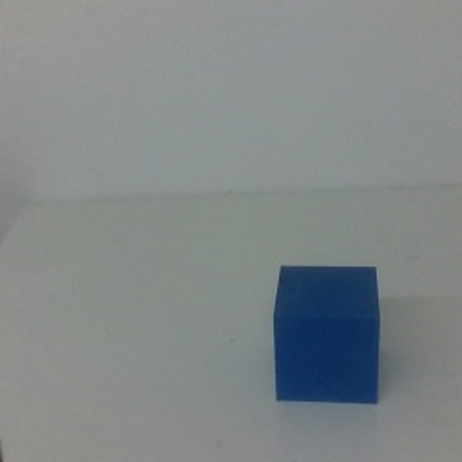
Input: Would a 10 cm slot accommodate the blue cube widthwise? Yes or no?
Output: yes
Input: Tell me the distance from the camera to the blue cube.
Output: Estimated at 38.9 cm.
